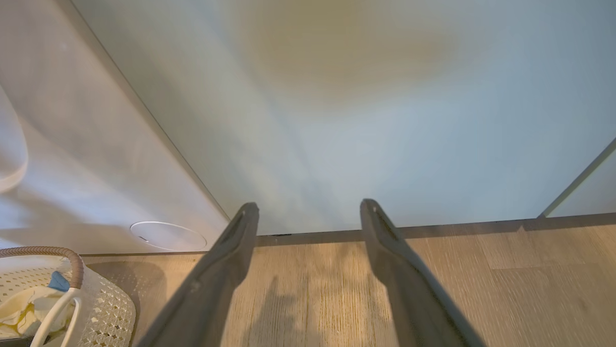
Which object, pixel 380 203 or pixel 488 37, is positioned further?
pixel 380 203

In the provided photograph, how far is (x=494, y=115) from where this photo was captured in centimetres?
20.2

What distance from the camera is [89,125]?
0.199 m

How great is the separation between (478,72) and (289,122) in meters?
0.141

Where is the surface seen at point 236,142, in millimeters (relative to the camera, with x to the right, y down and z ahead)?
(-63, -26, 219)

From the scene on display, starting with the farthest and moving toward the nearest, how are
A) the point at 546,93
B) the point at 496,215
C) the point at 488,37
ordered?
1. the point at 496,215
2. the point at 546,93
3. the point at 488,37

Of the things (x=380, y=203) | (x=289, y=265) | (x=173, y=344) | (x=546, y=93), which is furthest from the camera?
(x=289, y=265)

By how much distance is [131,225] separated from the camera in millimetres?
334

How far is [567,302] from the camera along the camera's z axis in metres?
0.329

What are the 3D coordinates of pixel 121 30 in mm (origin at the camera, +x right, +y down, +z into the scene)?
(-111, -86, 145)

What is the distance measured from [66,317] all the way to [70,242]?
0.126 meters

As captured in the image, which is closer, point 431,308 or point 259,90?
point 431,308

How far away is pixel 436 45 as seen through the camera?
157mm

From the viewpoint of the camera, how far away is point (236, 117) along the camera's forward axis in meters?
0.198

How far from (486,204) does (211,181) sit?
0.331 m

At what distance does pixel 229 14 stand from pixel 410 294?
16.1 centimetres

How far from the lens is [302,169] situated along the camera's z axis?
0.819ft

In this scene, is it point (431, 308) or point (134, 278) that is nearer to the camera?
point (431, 308)

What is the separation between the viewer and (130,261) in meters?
0.452

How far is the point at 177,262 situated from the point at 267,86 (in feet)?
1.309

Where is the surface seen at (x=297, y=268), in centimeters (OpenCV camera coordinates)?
(-1.8, 15.9, 41.4)

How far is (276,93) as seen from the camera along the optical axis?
0.182 metres

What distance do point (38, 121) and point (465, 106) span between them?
0.344m
